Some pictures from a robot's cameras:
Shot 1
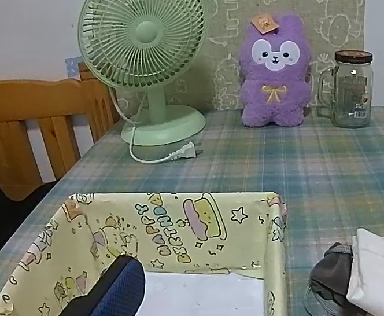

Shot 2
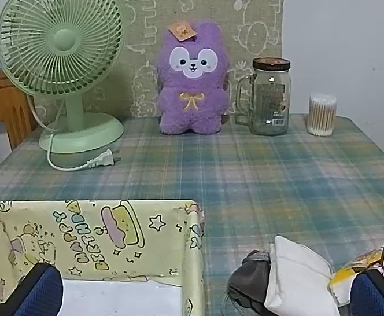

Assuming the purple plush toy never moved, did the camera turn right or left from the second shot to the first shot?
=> left
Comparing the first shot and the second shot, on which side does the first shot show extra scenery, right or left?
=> left
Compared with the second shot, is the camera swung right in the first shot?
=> no
